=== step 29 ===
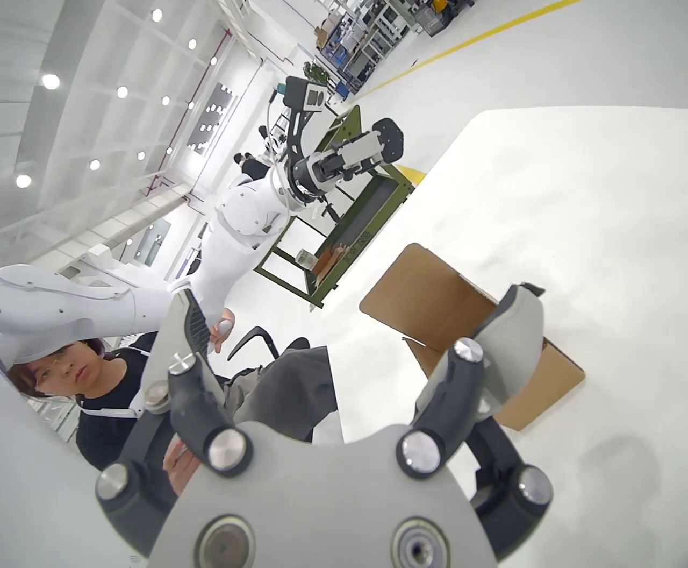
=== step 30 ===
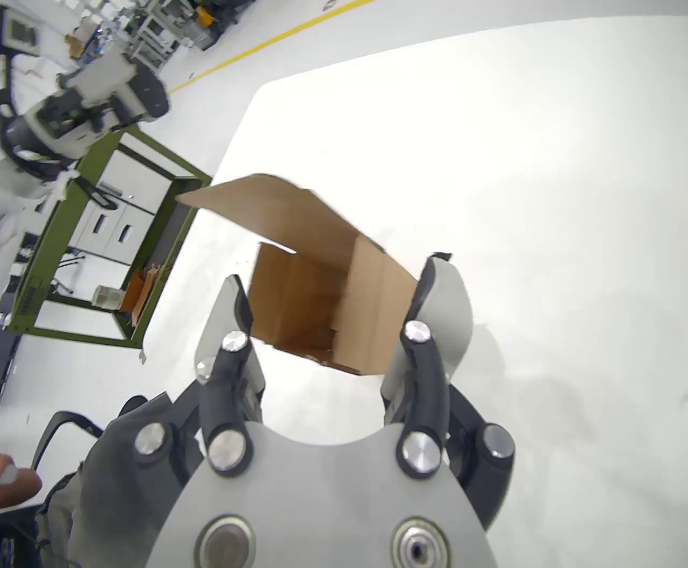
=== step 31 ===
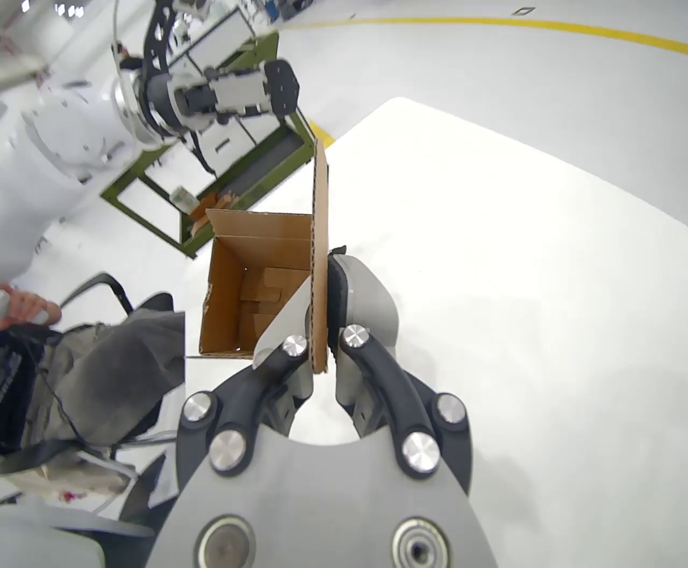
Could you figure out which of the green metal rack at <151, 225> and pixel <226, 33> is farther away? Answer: pixel <226, 33>
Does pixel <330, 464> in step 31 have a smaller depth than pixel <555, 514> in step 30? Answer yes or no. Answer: Yes
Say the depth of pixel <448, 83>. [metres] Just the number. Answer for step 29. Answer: 2.08
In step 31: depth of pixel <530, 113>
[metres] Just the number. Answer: 1.10
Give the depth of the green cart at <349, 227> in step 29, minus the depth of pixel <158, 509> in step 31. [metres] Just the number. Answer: 0.70
